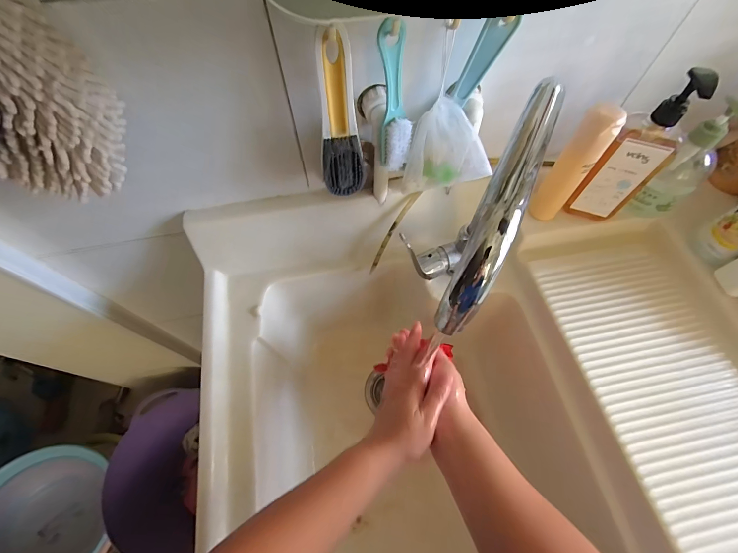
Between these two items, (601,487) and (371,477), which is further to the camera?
(601,487)

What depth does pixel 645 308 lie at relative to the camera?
452 millimetres

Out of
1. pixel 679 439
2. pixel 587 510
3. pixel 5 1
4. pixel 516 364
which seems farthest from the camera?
pixel 516 364

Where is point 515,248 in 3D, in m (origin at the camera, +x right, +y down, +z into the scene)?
(0.226, -0.043, 0.513)

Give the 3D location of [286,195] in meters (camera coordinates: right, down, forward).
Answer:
(-0.122, -0.119, 0.492)

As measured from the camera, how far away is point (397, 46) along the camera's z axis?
0.303 metres

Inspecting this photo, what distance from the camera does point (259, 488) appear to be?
0.404 metres

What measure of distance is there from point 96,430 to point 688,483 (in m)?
1.532

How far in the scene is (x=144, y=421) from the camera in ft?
2.843

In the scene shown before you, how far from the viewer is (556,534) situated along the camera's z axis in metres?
0.247

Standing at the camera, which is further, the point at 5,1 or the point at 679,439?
the point at 679,439

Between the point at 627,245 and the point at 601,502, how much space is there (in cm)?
35.6

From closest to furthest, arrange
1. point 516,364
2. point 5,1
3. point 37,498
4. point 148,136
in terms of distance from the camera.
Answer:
1. point 5,1
2. point 148,136
3. point 516,364
4. point 37,498

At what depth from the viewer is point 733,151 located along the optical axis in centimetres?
50.8

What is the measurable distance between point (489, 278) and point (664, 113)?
361mm

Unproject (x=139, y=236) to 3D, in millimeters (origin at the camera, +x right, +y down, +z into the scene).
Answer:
(-395, -70, 572)

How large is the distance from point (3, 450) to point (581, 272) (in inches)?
67.08

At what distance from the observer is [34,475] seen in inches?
34.48

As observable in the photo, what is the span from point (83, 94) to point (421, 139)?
32.2 centimetres

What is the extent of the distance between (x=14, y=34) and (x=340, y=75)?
9.53 inches

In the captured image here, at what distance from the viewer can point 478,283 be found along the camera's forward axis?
7.53 inches

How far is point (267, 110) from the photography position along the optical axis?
0.373 meters

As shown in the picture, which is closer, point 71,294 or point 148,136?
point 148,136
